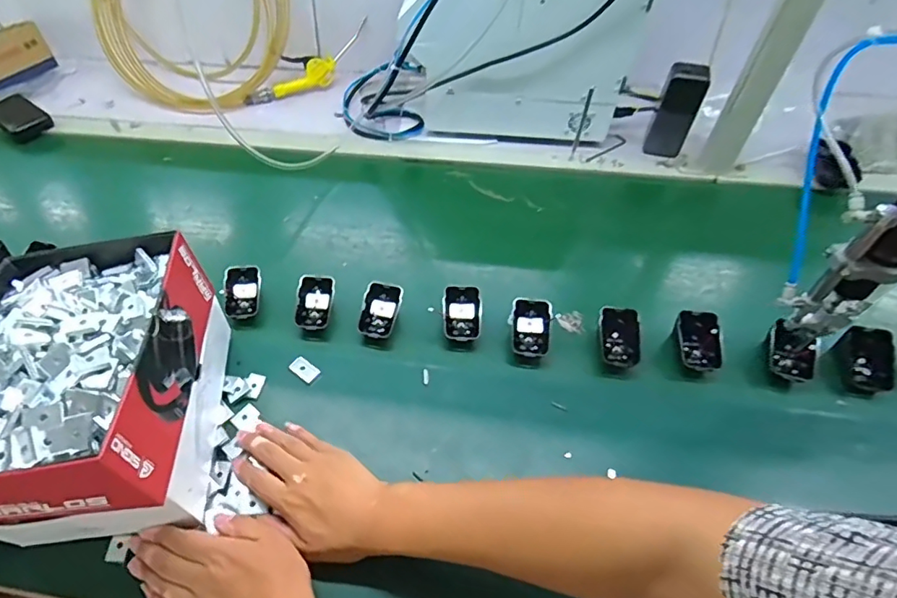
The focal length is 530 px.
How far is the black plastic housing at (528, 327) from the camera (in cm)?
63.4
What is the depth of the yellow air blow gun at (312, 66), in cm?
101.9
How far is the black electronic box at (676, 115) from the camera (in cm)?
82.8
